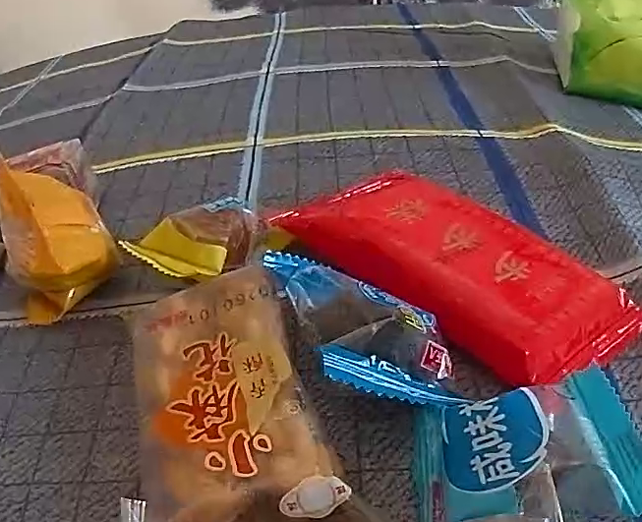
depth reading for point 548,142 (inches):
10.5
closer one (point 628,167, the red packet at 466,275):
red packet at 466,275
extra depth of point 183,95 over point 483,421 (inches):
9.5
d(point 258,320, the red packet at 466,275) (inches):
2.3
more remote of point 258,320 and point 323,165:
point 323,165
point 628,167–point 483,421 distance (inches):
7.2
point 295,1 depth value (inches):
25.4
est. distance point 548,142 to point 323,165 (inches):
4.1
